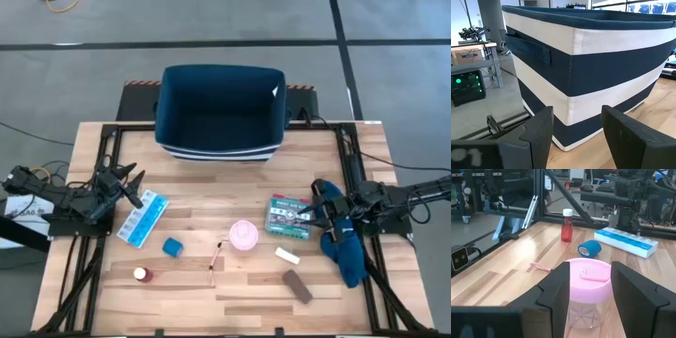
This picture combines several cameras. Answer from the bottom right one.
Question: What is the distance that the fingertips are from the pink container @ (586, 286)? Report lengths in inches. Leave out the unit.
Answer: 6

